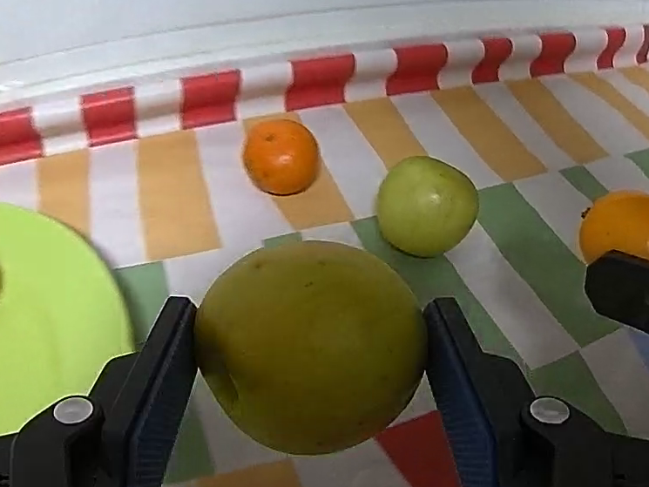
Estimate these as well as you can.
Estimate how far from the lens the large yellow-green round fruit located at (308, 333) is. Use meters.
0.095 m, roughly.
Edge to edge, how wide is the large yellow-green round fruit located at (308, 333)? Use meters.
Around 0.047 m across.
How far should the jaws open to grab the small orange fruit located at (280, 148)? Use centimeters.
About 4.2 cm, judging by the image.
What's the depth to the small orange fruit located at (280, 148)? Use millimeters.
It's 284 mm away.
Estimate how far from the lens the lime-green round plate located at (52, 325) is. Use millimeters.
I'd estimate 213 mm.
